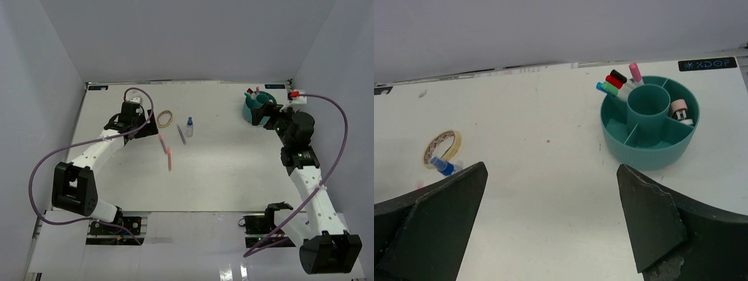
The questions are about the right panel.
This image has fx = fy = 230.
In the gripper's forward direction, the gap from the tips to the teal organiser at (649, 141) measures 16.6cm.
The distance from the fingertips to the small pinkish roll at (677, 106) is 28.6cm.
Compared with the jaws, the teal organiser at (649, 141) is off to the right.
